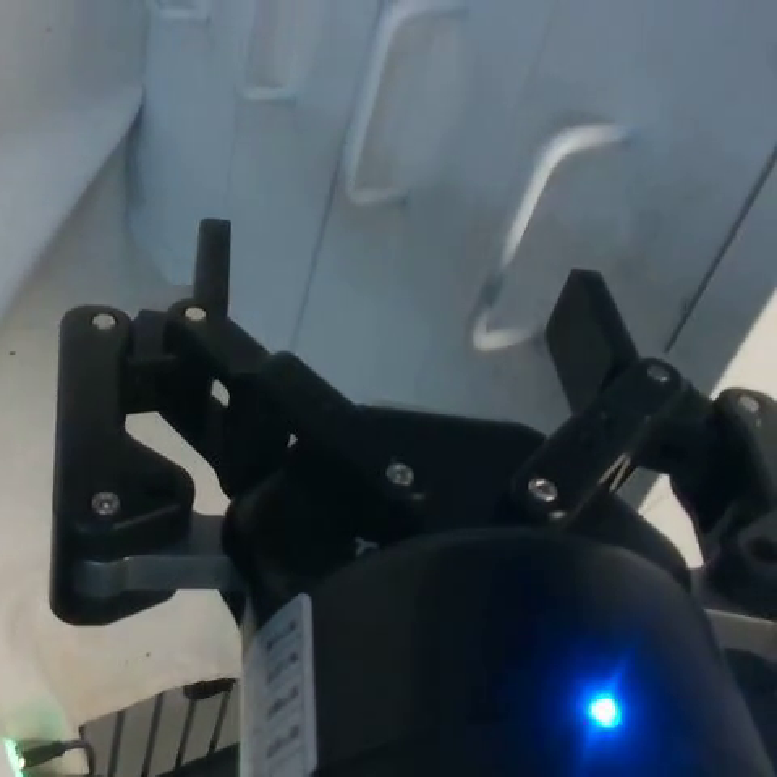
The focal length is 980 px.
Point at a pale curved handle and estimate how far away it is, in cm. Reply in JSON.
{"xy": [397, 41], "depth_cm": 30.0}
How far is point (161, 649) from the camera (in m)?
0.888
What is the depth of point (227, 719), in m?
1.061
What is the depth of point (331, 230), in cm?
37.8
